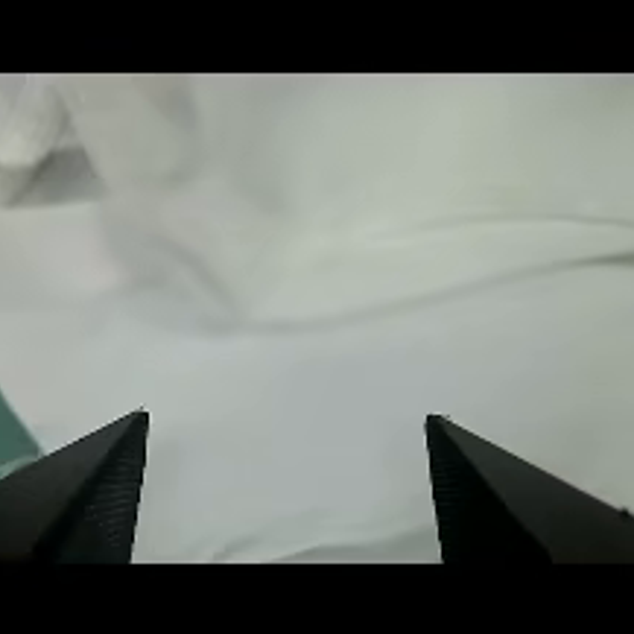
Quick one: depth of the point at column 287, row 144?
7.5 inches
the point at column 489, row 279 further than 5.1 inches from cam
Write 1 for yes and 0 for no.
1
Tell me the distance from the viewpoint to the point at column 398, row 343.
9.6 inches
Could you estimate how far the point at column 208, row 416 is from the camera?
9.3 inches
